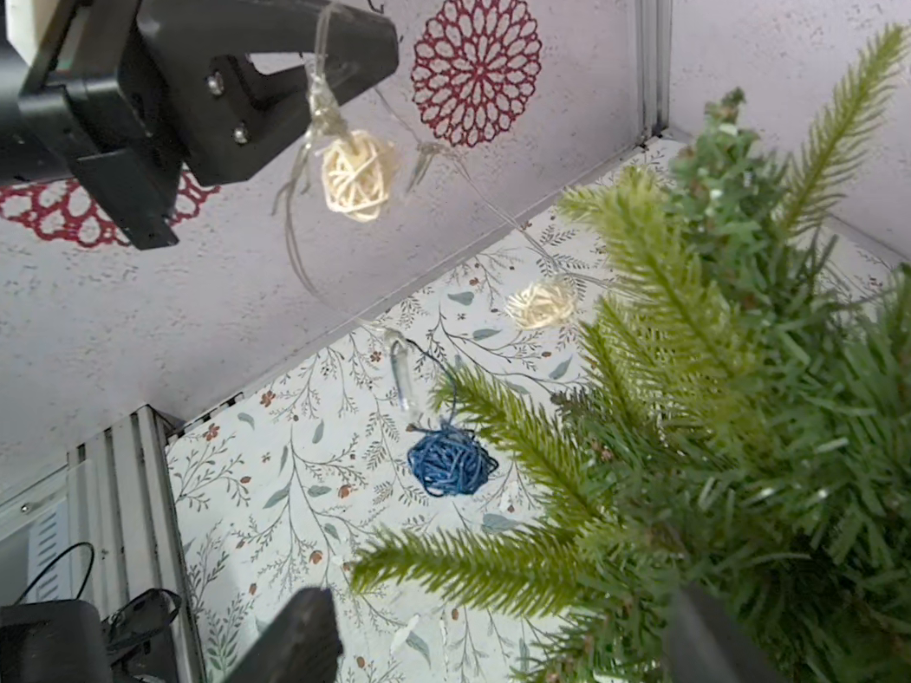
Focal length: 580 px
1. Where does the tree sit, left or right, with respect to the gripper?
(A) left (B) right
B
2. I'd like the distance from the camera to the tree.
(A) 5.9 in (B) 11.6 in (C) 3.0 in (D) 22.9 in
A
